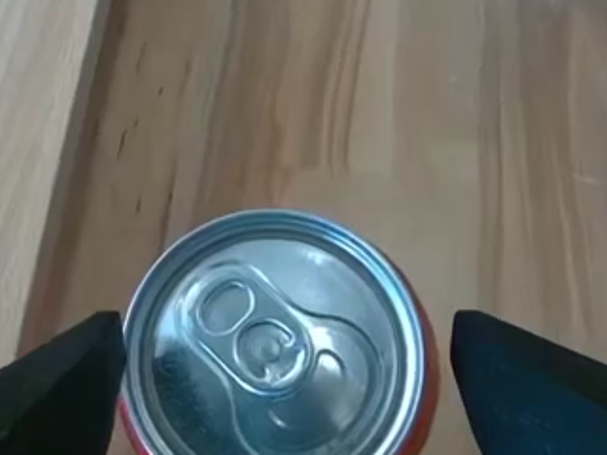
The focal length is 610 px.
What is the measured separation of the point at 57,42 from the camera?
0.227 meters

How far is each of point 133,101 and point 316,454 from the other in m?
0.204

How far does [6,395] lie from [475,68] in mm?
247

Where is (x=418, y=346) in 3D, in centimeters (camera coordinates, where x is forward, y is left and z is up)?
(11.2, -2.0, -2.1)

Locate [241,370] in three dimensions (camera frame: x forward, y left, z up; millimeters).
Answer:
(111, 12, -26)

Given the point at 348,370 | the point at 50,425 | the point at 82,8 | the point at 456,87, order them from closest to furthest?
the point at 50,425, the point at 348,370, the point at 82,8, the point at 456,87

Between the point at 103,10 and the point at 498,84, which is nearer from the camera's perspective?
the point at 103,10

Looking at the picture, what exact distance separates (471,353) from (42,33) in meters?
0.203

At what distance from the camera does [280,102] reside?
0.879 feet

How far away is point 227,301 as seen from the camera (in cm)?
11.5

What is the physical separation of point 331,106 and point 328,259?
16.0 cm

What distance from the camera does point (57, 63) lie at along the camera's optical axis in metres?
0.223

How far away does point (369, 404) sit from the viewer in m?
0.109

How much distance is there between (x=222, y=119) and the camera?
0.871ft

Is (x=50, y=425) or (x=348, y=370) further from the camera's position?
(x=348, y=370)

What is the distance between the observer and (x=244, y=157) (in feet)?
0.851

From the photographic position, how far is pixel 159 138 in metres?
0.263

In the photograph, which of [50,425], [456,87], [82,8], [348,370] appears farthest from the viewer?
[456,87]

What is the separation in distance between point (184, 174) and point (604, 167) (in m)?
0.169

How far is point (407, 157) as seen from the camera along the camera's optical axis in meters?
0.259

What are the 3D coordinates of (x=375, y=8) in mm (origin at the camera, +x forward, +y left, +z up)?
(284, -32, 100)

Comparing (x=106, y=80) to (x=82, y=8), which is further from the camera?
(x=106, y=80)

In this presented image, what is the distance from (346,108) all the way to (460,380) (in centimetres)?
17.7
